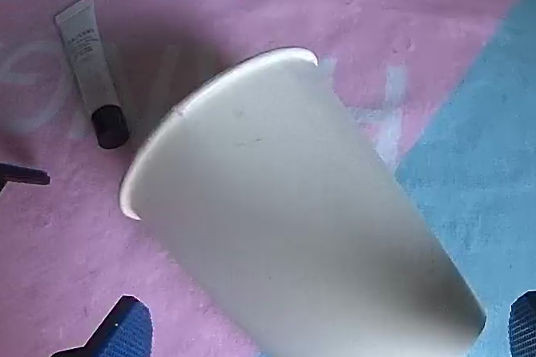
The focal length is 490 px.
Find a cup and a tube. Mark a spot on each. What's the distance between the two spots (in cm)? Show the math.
Cup: at (300, 234), depth ~ 10.6 cm
Tube: at (91, 70), depth ~ 18.4 cm
Gap in the image plane ~ 10.7 cm
Depth gap = 18.4 - 10.6 = 7.8 cm
Total distance = sqrt(gap in the image plane**2 + depth gap**2) = sqrt(10.7**2 + 7.8**2) = 13.2 cm
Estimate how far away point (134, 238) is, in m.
0.168
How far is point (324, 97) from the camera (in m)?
0.122
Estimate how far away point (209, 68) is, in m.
0.190
